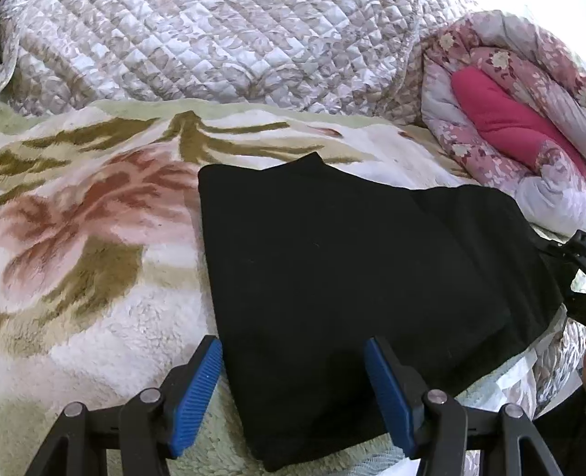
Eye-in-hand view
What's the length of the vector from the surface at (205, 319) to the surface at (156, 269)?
Just about 45 millimetres.
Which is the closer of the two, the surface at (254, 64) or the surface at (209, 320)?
The surface at (209, 320) is closest.
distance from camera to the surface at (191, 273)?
Approximately 154 millimetres.
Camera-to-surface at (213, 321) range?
About 135 millimetres from the camera.
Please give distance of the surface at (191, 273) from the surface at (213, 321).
I get 34 millimetres.
